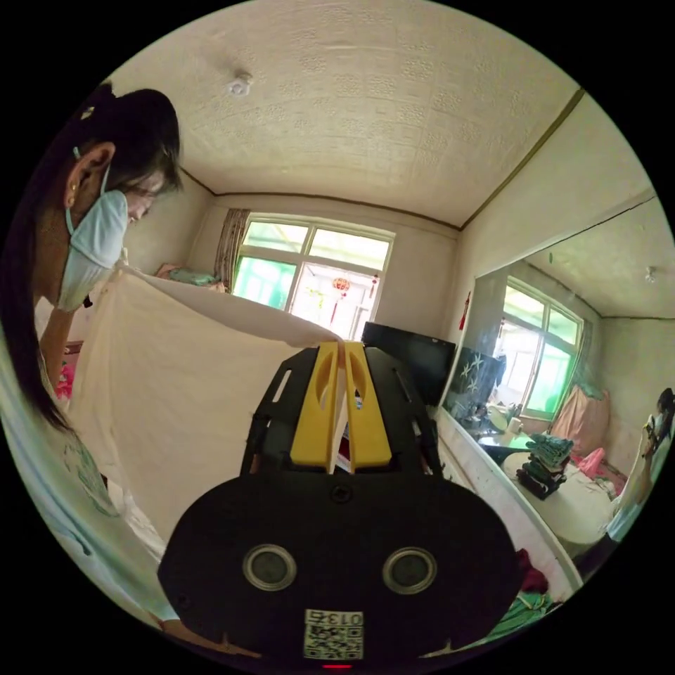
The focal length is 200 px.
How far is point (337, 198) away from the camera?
1941 mm

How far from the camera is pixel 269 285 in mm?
2338

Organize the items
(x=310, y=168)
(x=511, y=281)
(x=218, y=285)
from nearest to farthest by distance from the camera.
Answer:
(x=511, y=281) → (x=310, y=168) → (x=218, y=285)

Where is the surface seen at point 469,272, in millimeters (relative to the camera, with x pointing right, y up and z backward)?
(1166, 643, -1473)

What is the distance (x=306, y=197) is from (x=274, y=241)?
0.68 meters

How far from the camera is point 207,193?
2049 mm

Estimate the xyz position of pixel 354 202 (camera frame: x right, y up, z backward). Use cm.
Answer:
(17.8, 162.9, -192.0)

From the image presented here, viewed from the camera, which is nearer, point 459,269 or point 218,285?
point 459,269

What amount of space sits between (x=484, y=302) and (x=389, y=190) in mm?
1402

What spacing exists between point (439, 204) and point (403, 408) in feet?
7.33

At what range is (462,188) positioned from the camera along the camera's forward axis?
1.18 m

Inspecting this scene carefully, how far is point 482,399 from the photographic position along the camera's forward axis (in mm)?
994

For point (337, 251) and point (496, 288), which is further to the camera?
point (337, 251)

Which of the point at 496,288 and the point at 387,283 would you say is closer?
the point at 496,288

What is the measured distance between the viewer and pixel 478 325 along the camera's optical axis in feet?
4.04

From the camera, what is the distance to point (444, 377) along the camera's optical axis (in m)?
1.50

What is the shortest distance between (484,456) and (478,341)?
2.547 ft

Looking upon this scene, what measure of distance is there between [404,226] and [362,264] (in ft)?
2.08

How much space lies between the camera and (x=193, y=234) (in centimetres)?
219.3

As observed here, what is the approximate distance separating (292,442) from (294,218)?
8.627ft

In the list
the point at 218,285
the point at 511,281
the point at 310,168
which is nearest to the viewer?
the point at 511,281

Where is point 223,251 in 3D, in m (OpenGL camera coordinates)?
(-1.540, 1.232, -2.185)

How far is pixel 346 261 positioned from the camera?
2.12m
